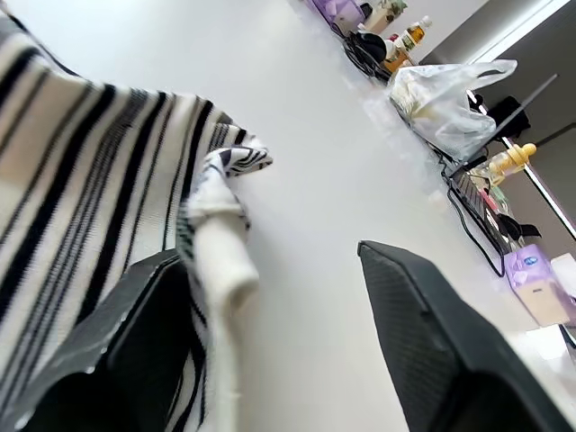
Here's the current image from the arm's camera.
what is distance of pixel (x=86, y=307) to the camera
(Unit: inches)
3.0
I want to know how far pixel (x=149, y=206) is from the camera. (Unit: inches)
4.0
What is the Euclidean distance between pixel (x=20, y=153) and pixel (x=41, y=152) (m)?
0.005
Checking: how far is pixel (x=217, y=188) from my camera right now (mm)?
76
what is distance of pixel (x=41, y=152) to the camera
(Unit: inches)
3.4
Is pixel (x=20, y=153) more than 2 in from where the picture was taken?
yes
